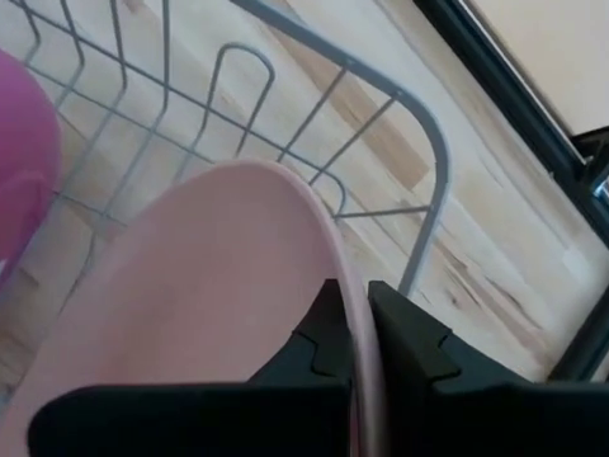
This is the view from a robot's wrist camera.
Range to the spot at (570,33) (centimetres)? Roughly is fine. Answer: Approximately 42 cm.
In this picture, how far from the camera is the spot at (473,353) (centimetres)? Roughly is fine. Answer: Somewhere near 7 cm.
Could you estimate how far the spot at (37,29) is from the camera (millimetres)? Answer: Around 275 mm.
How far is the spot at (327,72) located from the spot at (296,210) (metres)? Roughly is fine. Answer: Around 0.24 m, point to point.
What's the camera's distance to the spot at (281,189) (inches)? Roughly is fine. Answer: Roughly 5 in.
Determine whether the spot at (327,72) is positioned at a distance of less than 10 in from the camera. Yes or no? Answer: No.
